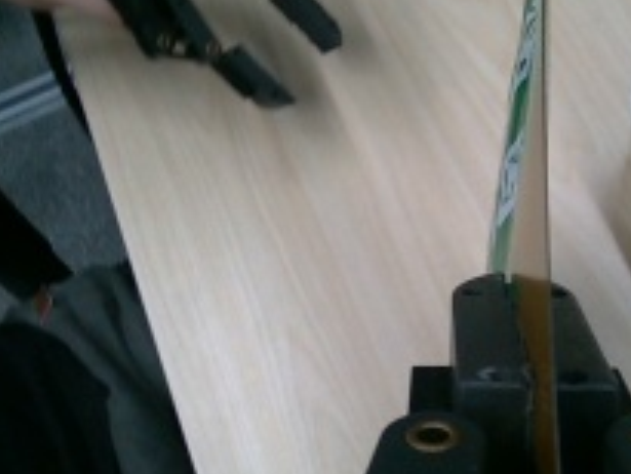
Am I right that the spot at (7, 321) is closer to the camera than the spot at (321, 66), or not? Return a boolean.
false

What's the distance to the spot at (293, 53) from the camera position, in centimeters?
approximately 42.7 centimetres

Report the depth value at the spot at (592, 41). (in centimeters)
approximately 37.0 centimetres

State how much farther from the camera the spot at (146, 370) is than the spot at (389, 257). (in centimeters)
approximately 10.0 centimetres

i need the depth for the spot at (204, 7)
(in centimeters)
approximately 46.2 centimetres

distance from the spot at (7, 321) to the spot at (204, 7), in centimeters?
approximately 26.2 centimetres

